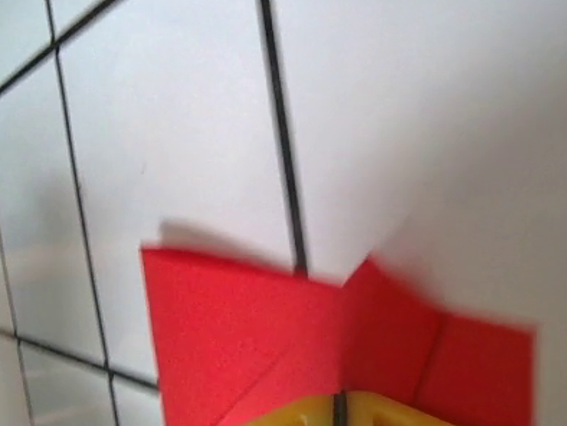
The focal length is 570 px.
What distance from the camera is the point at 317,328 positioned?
0.098m

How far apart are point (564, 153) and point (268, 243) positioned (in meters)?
0.059

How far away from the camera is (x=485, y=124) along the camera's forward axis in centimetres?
7.0

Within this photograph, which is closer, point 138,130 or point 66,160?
point 138,130

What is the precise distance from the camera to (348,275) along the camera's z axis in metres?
0.092

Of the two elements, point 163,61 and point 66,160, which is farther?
point 66,160

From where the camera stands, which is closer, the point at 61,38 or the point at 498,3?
the point at 498,3

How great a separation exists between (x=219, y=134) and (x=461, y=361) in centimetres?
6.4

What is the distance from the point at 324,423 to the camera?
0.252 feet

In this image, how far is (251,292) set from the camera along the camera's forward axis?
0.110m

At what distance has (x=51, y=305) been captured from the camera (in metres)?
0.214

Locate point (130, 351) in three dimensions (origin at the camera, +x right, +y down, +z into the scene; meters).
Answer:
(-0.043, 0.039, 0.165)

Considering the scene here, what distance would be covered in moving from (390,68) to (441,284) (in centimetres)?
3.1

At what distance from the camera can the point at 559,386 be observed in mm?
67

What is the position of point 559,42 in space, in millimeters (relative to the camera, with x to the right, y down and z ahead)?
(31, -19, 61)

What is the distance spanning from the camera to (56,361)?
0.218 metres

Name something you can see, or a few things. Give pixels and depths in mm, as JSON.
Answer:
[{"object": "paper", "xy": [287, 331], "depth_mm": 104}]
